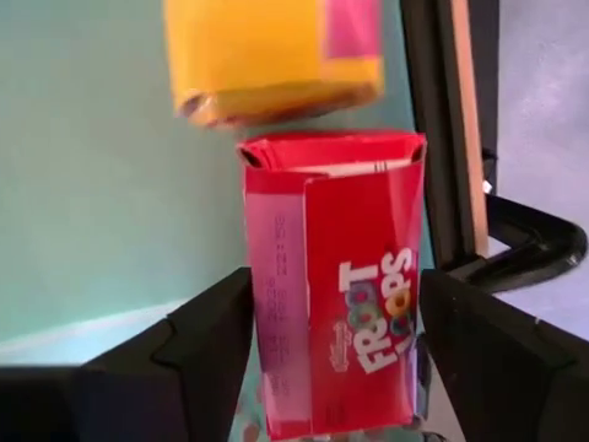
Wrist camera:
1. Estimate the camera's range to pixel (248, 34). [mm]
68 millimetres from the camera.
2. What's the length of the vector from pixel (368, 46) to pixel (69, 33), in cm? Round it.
Somewhere around 16 centimetres.
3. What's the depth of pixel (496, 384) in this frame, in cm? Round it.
About 7 centimetres from the camera.
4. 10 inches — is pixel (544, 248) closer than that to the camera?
yes
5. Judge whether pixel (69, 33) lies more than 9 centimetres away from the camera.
yes
